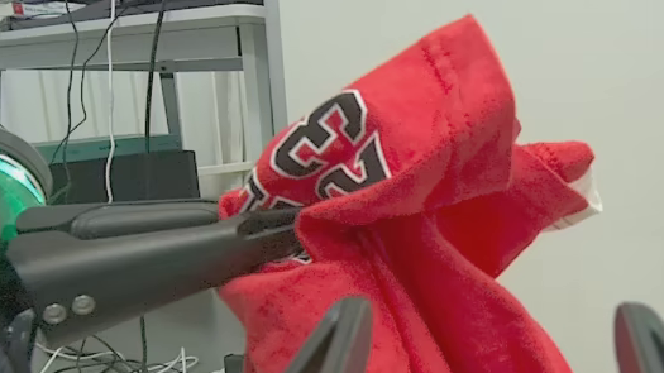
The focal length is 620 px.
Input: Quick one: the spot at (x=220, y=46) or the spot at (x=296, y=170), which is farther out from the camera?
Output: The spot at (x=220, y=46).
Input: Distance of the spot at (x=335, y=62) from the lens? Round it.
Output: 33 inches.
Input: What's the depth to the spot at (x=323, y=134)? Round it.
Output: 6 inches.
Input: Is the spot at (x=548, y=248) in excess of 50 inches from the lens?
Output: No.
